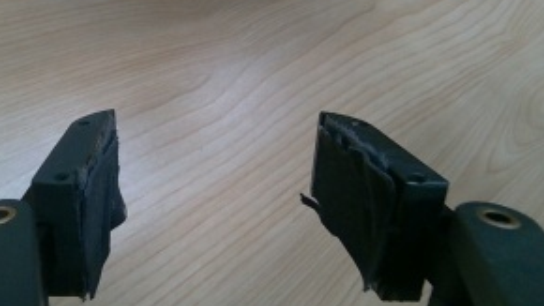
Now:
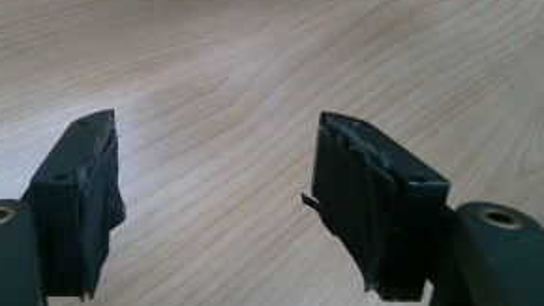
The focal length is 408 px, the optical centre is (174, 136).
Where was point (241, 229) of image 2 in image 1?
[221, 215]
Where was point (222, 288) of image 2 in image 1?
[203, 268]
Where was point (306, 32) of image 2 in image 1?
[285, 38]
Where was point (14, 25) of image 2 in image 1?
[11, 25]
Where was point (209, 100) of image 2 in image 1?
[192, 97]
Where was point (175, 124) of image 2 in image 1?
[160, 118]
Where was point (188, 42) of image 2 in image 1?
[174, 44]
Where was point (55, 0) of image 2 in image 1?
[50, 4]
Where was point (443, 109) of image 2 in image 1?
[415, 111]
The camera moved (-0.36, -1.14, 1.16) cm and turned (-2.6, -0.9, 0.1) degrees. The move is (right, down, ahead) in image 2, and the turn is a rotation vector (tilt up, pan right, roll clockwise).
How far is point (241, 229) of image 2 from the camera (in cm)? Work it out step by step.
Same point in image 1: (221, 215)
Lens distortion: small
Corrected for the turn = (221, 215) rotated by (2.6, 0.9, -0.1) degrees = (227, 196)
Shift in y = 196 - 229 = -33 px
Pixels from centre = 196 - 136 = 60 px
Depth = (focal length · move down - pixels from centre · move ahead) / shift = (408 · (-1.14) - 60 · 1.16) / (-33) = (-465.12 - 69.6) / (-33) = -534.72 / (-33) = 16.2 cm
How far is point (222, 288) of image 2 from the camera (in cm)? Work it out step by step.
Same point in image 1: (203, 268)
Lens distortion: small
Corrected for the turn = (203, 268) rotated by (2.6, 0.9, -0.1) degrees = (209, 248)
Shift in y = 248 - 288 = -40 px
Pixels from centre = 248 - 136 = 112 px
Depth = (focal length · move down - pixels from centre · move ahead) / shift = (408 · (-1.14) - 112 · 1.16) / (-40) = (-465.12 - 129.92) / (-40) = -595.04 / (-40) = 14.9 cm
